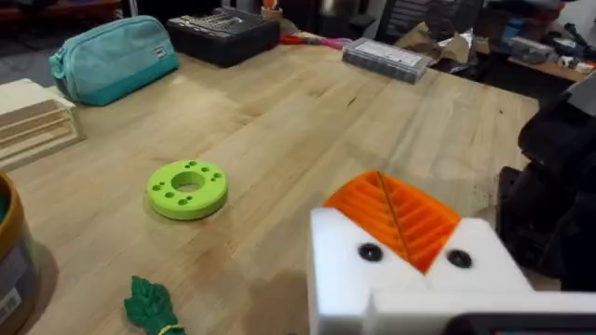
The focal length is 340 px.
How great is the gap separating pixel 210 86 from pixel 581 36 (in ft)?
5.77

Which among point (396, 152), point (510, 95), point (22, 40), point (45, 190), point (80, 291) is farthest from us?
point (22, 40)

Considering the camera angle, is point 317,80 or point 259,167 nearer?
point 259,167

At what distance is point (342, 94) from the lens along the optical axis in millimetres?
684

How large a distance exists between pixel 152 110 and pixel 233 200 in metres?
0.25

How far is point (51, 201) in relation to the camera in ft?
1.20

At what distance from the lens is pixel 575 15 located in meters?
1.57

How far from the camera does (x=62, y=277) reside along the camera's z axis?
0.30m

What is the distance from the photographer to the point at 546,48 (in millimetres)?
1441

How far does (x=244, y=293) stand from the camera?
310 millimetres

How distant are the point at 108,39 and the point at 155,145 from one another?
21.0cm

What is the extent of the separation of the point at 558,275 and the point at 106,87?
64.9 cm

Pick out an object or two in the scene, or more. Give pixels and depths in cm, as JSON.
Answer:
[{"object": "teal pouch", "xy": [116, 56], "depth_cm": 54.4}]

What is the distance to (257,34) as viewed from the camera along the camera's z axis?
76.6 cm

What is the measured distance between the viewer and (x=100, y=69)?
0.52m

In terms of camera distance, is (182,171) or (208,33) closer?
(182,171)

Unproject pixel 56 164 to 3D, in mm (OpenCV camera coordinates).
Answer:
(-293, -8, 415)

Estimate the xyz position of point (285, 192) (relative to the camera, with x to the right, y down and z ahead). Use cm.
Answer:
(-1.3, 2.7, 42.8)
